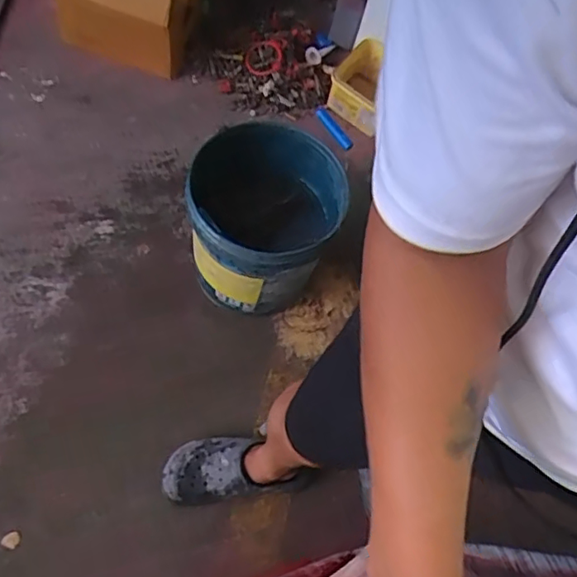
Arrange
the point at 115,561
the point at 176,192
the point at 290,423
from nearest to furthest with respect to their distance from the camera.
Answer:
1. the point at 290,423
2. the point at 115,561
3. the point at 176,192

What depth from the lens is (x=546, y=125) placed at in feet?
0.835

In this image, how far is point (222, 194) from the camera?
1.198m

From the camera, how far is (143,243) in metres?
1.457

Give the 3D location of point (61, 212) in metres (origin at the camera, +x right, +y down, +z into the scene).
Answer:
(-0.575, -0.194, 1.498)

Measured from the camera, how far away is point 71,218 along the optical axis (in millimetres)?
1492

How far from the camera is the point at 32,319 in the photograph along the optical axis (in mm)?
1325

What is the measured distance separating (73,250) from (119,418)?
1.426ft

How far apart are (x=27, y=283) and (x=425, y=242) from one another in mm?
1234

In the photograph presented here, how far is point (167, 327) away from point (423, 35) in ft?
3.726

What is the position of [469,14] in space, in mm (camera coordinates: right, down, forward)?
(74, -112, 241)

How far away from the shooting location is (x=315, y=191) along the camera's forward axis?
50.19 inches

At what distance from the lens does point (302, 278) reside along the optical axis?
1.254 metres

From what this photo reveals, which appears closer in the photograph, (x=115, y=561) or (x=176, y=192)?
(x=115, y=561)

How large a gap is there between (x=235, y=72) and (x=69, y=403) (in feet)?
3.591

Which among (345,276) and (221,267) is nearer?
(221,267)

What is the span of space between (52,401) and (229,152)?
2.079ft

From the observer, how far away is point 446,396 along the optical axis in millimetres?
365

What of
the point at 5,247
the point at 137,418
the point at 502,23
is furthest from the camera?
the point at 5,247

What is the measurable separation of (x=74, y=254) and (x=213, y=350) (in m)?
0.417

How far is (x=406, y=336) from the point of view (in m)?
0.356

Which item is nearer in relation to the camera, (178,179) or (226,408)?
(226,408)

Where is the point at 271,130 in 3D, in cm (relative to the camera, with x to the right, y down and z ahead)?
(-3.5, -32.5, 121.3)
